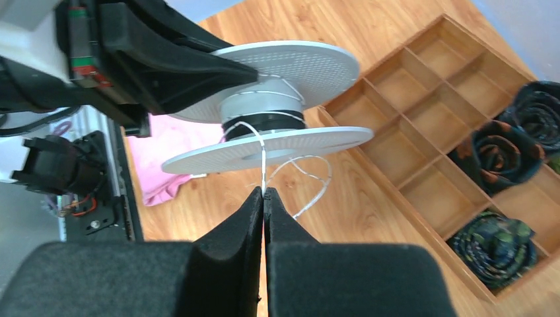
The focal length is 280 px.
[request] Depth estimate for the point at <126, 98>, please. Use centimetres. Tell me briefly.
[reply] About 15.7 centimetres from the camera.
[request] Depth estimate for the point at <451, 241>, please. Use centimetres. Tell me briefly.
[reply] About 37.0 centimetres from the camera.
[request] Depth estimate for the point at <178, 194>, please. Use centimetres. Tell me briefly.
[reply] About 50.9 centimetres from the camera.
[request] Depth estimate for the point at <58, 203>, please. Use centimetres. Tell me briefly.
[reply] About 54.4 centimetres from the camera.
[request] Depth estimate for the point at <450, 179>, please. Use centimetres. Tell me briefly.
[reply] About 42.4 centimetres from the camera.
